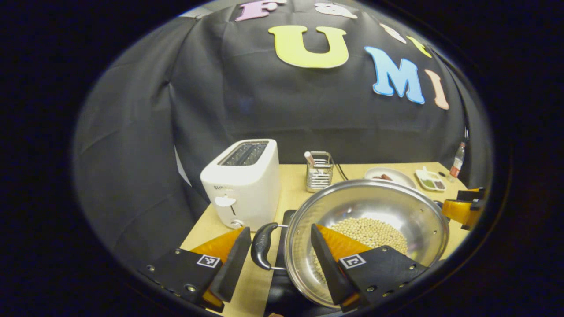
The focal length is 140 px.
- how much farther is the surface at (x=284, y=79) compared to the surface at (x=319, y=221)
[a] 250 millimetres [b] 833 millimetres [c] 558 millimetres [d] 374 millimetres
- a
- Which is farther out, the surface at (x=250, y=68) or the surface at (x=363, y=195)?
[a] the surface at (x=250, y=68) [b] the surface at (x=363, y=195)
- a
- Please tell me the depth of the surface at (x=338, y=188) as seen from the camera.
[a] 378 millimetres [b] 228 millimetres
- b
